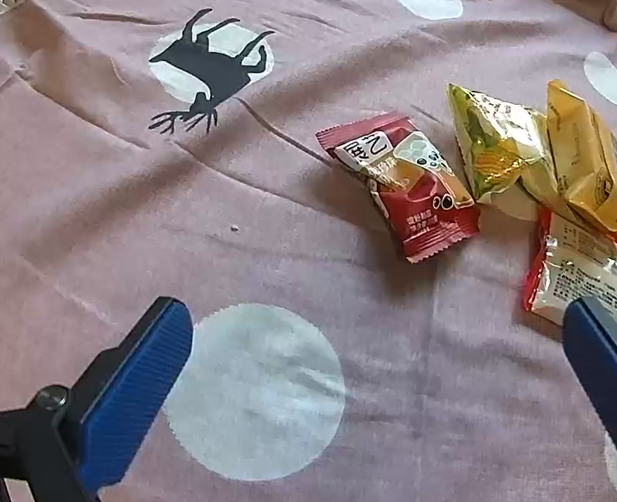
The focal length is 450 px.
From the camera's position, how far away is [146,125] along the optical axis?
203 mm

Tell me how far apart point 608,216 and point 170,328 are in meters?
0.222

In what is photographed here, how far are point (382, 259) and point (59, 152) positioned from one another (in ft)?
0.521

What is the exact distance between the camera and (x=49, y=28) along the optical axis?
19.8 centimetres

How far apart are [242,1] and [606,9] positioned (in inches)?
18.04

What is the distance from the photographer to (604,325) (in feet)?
0.281

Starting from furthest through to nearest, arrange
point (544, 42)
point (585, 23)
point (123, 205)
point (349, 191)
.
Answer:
point (585, 23) > point (544, 42) > point (349, 191) > point (123, 205)

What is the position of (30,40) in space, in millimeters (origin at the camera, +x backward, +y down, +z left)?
(-201, -108, 165)

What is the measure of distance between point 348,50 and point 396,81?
1.42 inches

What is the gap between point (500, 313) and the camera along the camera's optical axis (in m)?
0.202

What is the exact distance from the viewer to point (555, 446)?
17.2cm

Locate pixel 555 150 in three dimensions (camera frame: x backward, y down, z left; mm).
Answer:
(-223, -54, -139)

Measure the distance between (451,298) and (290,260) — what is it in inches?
2.99

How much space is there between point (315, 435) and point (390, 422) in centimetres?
3.0

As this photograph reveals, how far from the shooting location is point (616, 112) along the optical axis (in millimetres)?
305

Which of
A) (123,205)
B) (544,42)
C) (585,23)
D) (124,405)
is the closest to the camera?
(124,405)

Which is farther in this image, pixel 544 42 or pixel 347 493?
pixel 544 42

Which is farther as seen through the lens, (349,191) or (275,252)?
(349,191)

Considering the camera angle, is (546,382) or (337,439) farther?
(546,382)

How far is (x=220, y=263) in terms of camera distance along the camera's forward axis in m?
0.185

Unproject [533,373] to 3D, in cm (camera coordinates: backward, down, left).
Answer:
(-18.9, 6.2, -10.3)

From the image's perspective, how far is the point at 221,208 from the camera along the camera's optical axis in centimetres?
19.7

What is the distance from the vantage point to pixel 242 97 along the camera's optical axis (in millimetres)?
213
